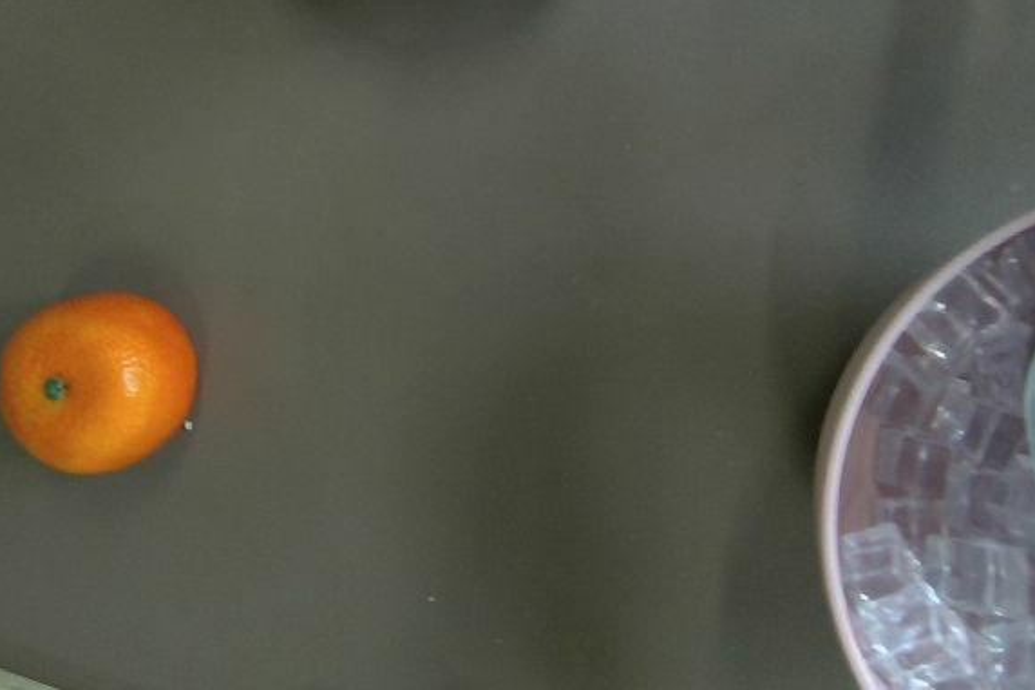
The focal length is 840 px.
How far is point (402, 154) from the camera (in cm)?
35.8
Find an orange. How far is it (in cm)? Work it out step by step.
Location: (100, 372)
Endpoints: (97, 294), (97, 471)
Size in pixels = 471 - 294 = 177 px
Actual size ≈ 7.0 cm
Depth = focal length * actual size / size in pixels = 840 * 7.0 / 177 = 33.2 cm
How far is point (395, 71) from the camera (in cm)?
35.9
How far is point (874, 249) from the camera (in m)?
0.327
